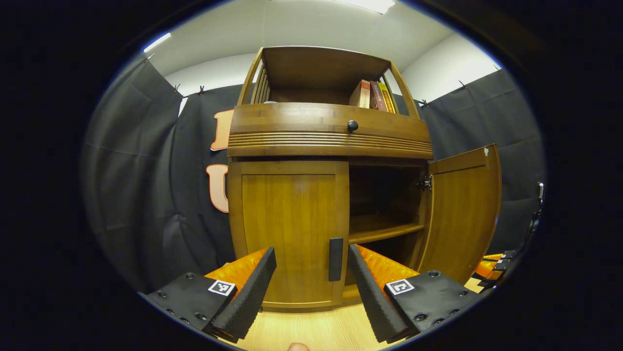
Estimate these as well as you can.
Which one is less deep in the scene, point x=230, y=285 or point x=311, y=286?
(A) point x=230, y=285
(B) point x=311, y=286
(A) point x=230, y=285
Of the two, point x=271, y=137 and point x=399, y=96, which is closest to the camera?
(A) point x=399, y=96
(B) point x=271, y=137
(B) point x=271, y=137
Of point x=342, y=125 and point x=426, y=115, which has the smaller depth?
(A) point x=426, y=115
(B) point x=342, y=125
(B) point x=342, y=125
